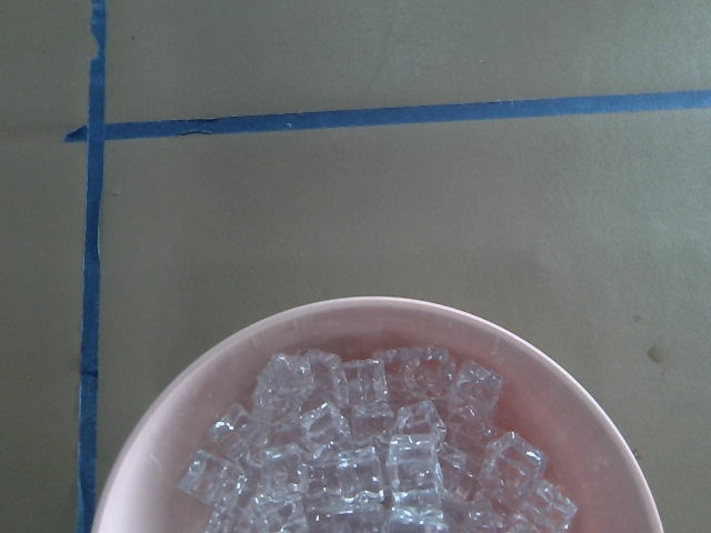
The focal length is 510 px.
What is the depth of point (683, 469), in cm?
27.4
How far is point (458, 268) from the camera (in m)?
0.289
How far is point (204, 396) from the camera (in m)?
0.211
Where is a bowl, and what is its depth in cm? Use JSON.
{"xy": [544, 404], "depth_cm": 20.8}
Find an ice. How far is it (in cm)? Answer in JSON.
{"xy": [514, 465], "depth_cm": 23.6}
